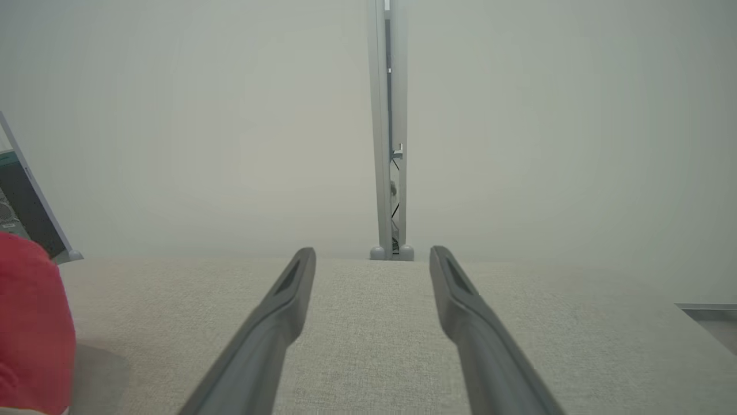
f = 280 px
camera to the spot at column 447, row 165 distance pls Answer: Maybe 65.0cm.
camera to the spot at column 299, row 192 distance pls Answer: Maybe 71.2cm.
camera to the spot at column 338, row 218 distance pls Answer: Maybe 73.3cm.
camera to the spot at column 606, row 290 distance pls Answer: Maybe 37.0cm.
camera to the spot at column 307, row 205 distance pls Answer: Maybe 72.4cm.
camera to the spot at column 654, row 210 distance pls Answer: Maybe 62.5cm.
